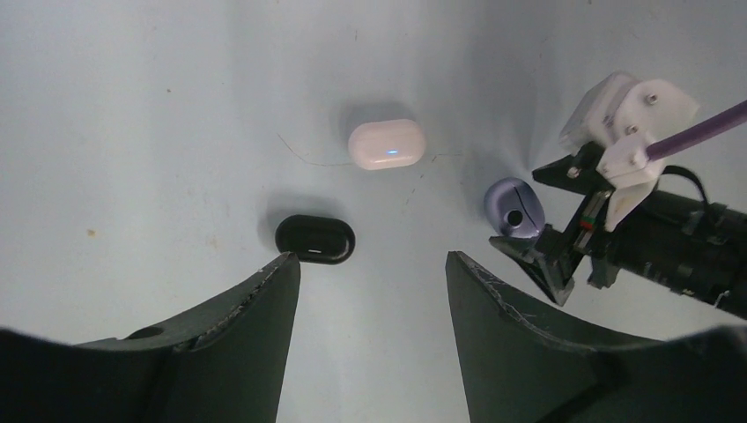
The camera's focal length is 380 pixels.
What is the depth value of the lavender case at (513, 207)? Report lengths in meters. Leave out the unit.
0.333
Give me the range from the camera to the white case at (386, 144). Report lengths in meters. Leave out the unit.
0.313
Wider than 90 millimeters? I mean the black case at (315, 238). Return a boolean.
False
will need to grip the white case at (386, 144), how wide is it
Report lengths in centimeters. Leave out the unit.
3.9
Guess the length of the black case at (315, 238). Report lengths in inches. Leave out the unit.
2.6
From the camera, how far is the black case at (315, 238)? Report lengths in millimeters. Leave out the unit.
315
